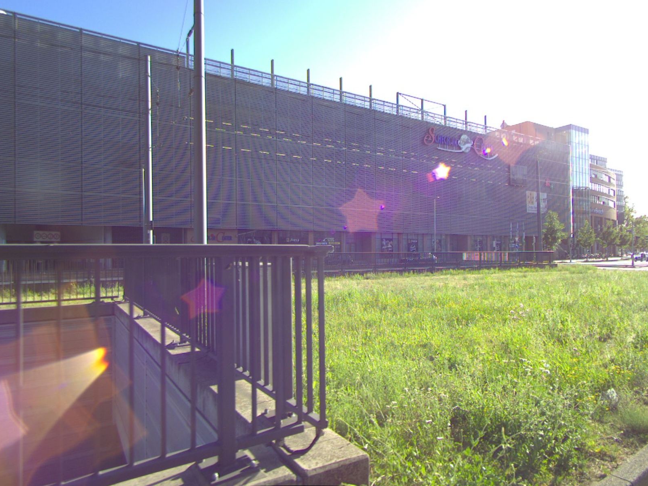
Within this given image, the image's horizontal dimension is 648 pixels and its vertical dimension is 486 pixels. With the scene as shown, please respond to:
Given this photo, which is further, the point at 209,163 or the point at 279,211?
the point at 279,211

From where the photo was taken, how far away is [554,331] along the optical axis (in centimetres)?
671

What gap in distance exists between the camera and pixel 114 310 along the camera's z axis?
787 cm

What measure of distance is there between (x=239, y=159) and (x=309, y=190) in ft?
33.4

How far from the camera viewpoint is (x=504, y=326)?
676cm

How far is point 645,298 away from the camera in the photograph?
9.65 m

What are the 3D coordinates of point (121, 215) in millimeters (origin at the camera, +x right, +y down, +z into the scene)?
(-20841, -2717, 40095)

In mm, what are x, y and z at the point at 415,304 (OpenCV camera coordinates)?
(2160, 1392, 9532)

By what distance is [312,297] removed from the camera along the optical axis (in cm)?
1044

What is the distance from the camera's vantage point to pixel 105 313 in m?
8.31

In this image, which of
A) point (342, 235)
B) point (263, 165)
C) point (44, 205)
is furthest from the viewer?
point (342, 235)

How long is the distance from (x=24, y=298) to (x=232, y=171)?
121 feet

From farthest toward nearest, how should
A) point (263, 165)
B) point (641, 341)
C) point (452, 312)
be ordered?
point (263, 165) → point (452, 312) → point (641, 341)

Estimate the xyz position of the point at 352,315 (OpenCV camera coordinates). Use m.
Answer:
(0.57, 1.40, 8.06)

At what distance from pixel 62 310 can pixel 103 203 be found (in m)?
36.0

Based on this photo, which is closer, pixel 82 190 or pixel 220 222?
pixel 82 190

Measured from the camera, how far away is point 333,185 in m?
55.2

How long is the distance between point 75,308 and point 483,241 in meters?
73.7

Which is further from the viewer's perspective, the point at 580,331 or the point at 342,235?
the point at 342,235

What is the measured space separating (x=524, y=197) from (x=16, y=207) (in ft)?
264

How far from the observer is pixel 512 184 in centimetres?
7763

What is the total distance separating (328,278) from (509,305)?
10782 millimetres

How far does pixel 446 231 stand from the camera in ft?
223
